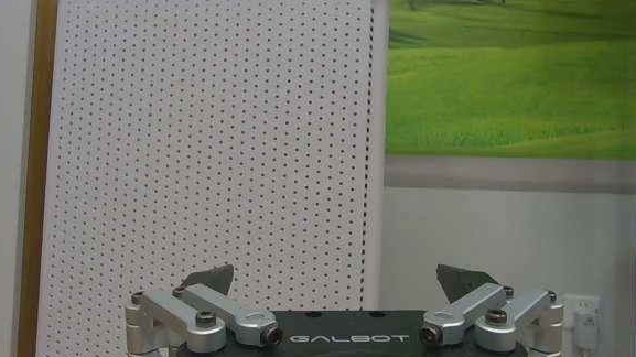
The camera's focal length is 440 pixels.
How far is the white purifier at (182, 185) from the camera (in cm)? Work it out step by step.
Actual span ≈ 54.6 cm
Edge pixels: (46, 181), (381, 192)
Span in pixels = √((381 − 46)² + (192 − 181)²) = 335 px
Depth = focal length × actual span / span in pixels = 440 × 54.6 / 335 = 71.7 cm
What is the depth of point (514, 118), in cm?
111.9
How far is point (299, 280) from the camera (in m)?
0.653
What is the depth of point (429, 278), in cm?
113.5
